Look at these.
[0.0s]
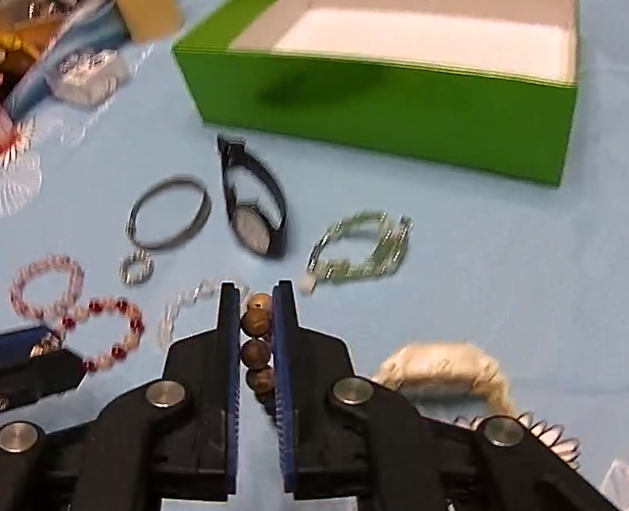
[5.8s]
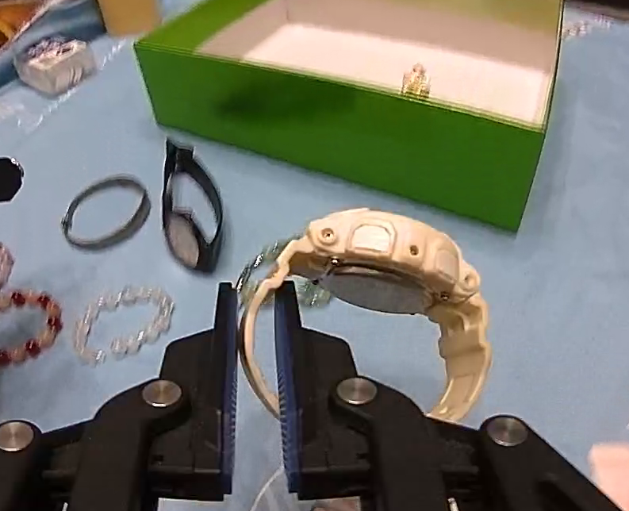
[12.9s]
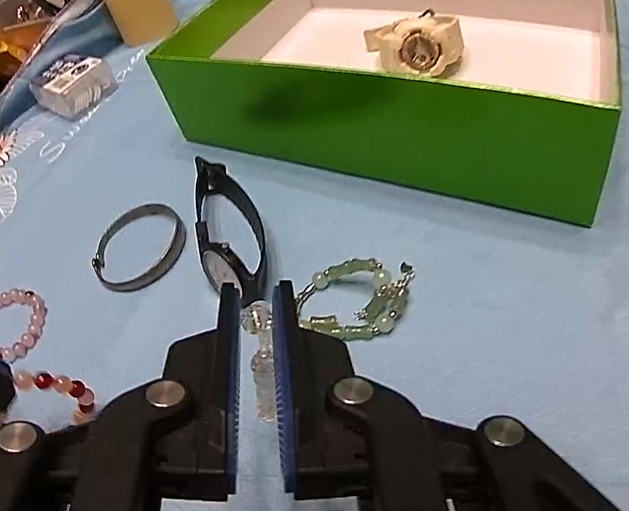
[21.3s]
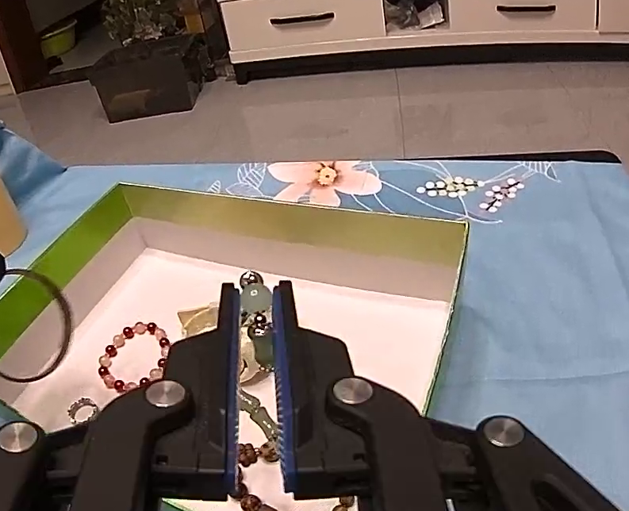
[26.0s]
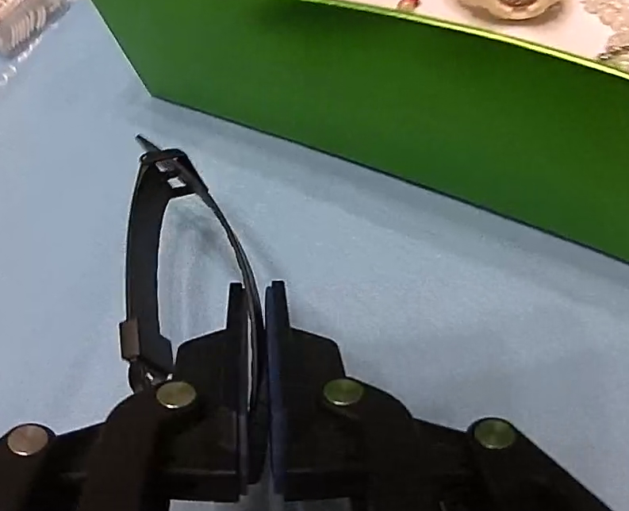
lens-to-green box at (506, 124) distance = 11.6 cm
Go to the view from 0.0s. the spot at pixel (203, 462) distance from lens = 6.7 cm
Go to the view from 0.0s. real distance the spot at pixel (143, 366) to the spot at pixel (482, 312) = 17.6 cm
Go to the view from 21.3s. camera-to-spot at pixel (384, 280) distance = 33.7 cm
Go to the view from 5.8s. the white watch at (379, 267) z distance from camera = 11.4 cm
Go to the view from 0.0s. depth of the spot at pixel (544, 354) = 21.2 cm
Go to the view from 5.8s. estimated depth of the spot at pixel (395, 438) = 7.0 cm
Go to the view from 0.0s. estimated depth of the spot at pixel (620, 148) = 27.5 cm
